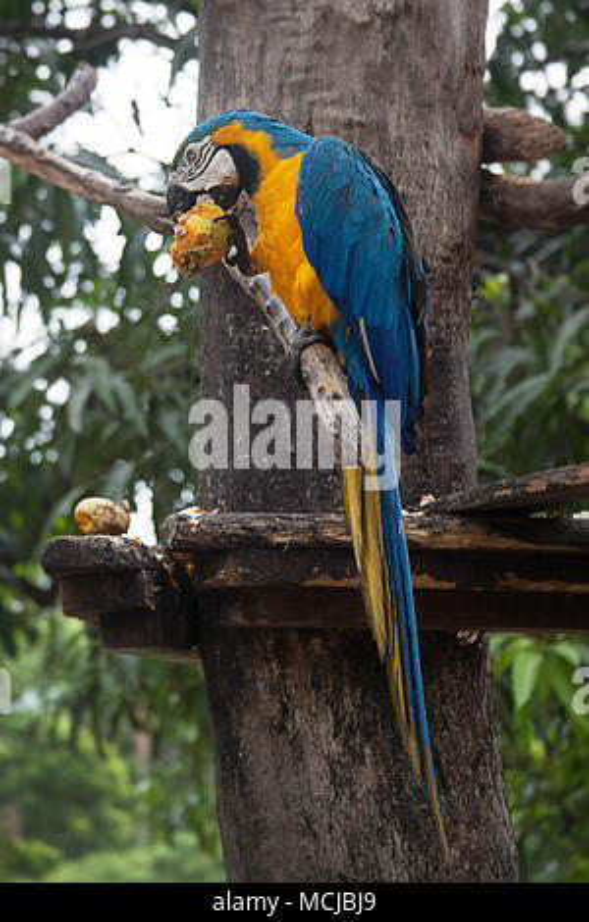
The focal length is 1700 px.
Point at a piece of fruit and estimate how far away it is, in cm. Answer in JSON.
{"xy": [201, 238], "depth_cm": 184.8}
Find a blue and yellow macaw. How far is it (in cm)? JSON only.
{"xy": [362, 316], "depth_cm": 181.5}
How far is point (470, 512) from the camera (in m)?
1.791
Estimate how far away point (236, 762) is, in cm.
197.5
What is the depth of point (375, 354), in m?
1.815
